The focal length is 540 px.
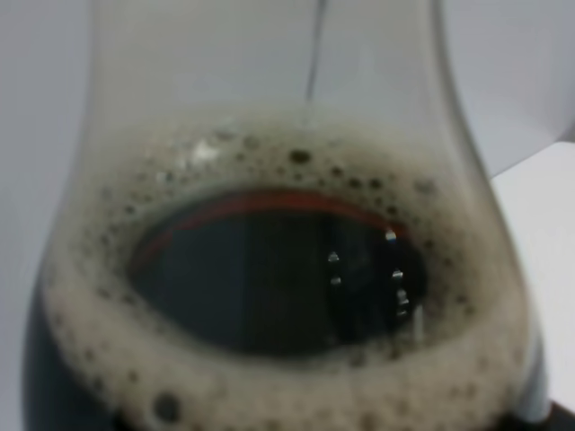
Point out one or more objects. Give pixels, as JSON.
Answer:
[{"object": "bottle", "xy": [287, 270]}]

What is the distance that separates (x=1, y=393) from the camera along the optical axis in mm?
234

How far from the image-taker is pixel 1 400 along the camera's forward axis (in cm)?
23.3
